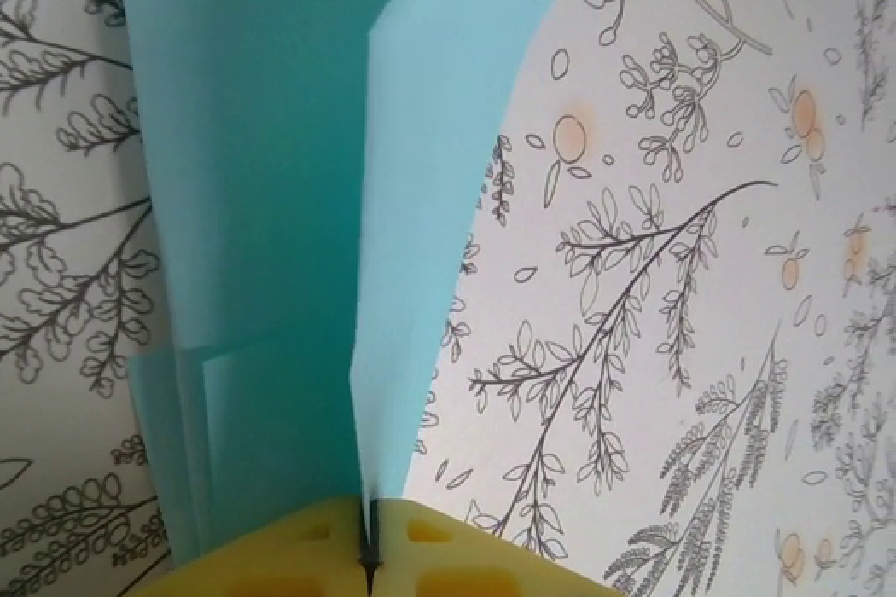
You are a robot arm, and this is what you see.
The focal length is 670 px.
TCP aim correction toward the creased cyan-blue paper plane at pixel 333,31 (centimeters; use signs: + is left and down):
(+0.5, -6.4)
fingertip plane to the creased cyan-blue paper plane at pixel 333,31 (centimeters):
2.6
